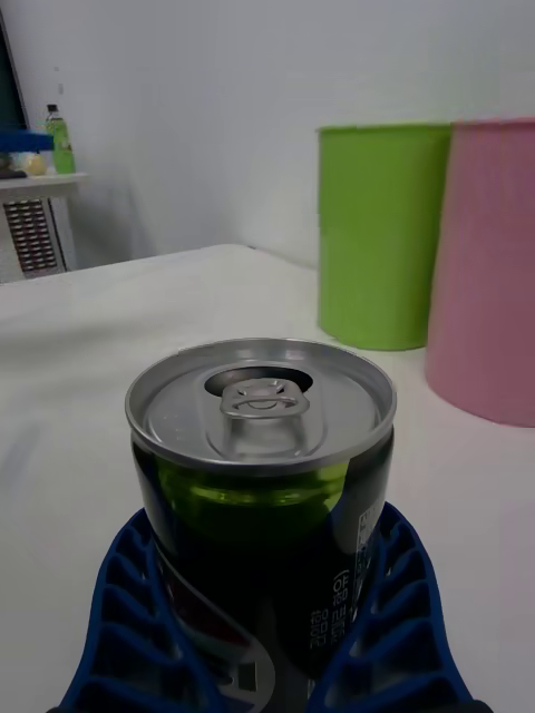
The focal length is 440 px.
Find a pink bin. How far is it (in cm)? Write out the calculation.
Location: (492, 277)
Opposite edges: (480, 121), (480, 417)
Size in pixels = 417 - 121 = 296 px
Actual size ≈ 21.9 cm
Depth = focal length × actual size / size in pixels = 440 × 21.9 / 296 = 32.6 cm
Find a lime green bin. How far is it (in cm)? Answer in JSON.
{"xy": [378, 233], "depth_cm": 42.0}
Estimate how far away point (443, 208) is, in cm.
35.5
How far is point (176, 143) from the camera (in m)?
1.086
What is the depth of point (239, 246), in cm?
93.1
